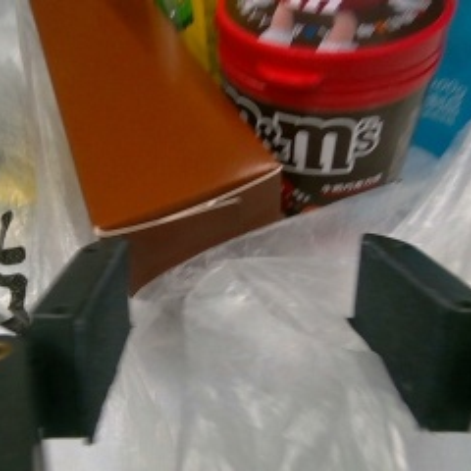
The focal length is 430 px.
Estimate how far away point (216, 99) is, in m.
0.126
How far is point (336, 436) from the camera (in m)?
0.098
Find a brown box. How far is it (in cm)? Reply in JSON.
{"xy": [177, 169], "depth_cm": 10.9}
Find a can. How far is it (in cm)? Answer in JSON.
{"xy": [330, 61], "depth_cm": 10.2}
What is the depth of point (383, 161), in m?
0.130
